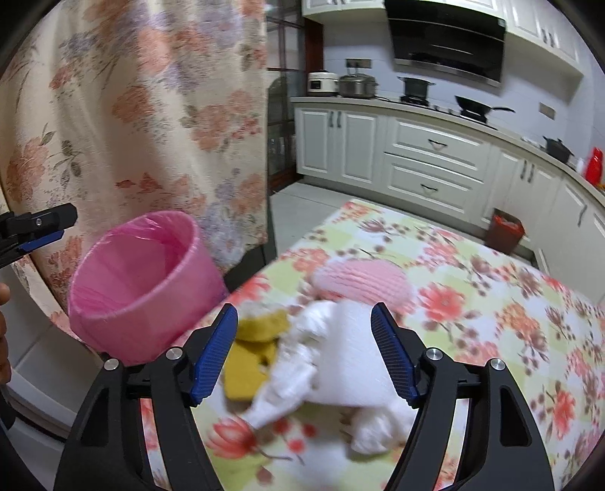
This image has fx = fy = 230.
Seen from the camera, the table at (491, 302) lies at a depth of 0.26 m.
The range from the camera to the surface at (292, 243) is 1.40 m.
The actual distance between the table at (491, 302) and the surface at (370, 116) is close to 1.50 m.
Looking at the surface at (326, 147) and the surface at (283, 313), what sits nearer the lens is the surface at (283, 313).
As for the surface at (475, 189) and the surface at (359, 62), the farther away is the surface at (359, 62).
